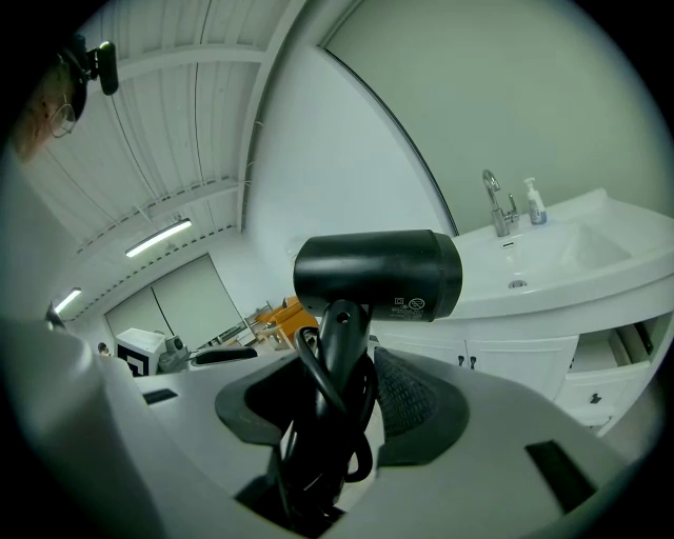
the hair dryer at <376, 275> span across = 6.5cm
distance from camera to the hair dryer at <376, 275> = 10.8cm
